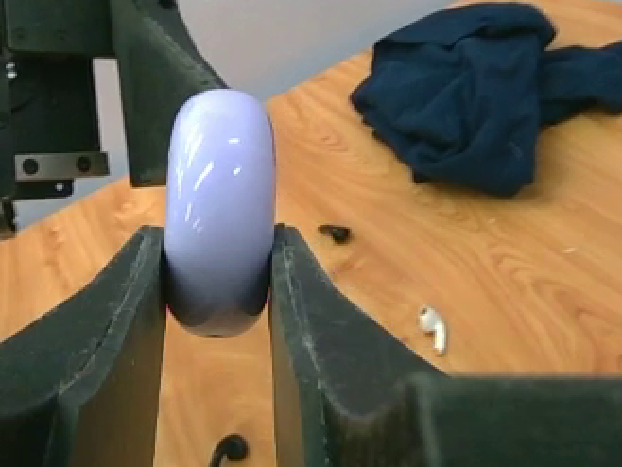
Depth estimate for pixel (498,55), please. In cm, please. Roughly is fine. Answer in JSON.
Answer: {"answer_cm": 62}
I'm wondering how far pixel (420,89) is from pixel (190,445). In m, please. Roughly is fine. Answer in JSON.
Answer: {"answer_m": 0.35}
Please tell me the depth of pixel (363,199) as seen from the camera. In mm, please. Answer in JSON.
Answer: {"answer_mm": 630}
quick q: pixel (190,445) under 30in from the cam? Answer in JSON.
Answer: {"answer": true}
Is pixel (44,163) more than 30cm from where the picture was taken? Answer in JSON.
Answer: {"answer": false}
